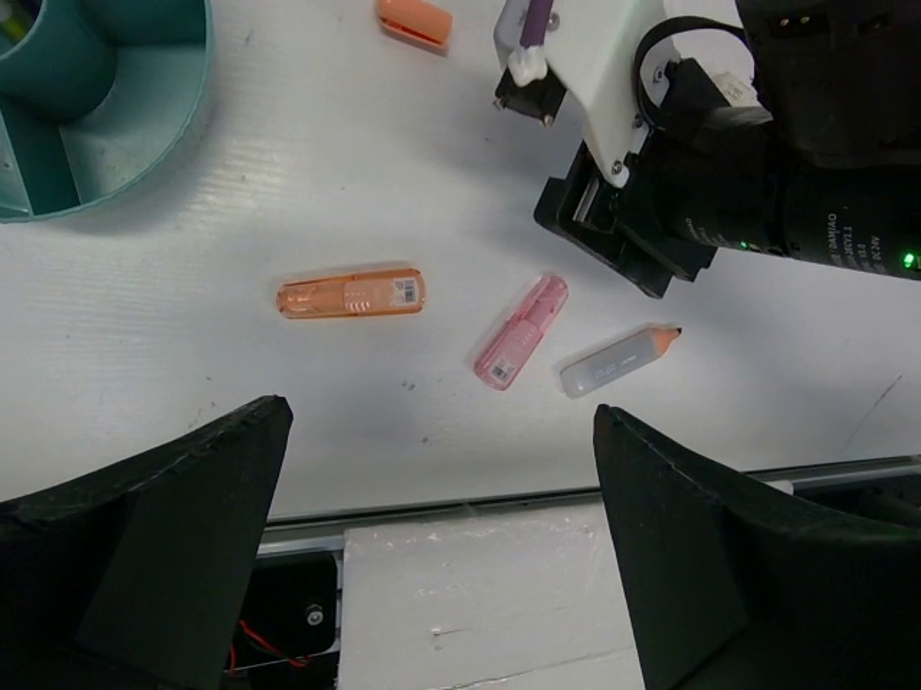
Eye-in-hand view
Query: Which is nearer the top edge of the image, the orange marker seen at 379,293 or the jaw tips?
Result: The orange marker seen at 379,293.
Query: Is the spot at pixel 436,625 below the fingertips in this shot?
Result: Yes.
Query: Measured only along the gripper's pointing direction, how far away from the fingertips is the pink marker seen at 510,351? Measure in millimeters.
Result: 153 millimeters.
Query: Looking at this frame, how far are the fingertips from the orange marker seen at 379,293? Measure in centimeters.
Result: 19.2 centimeters.
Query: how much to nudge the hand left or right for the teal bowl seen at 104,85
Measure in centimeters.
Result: 15.0 centimeters to the left.
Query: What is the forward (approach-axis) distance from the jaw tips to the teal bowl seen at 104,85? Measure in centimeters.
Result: 16.0 centimeters.
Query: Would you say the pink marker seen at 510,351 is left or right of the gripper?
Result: Right.
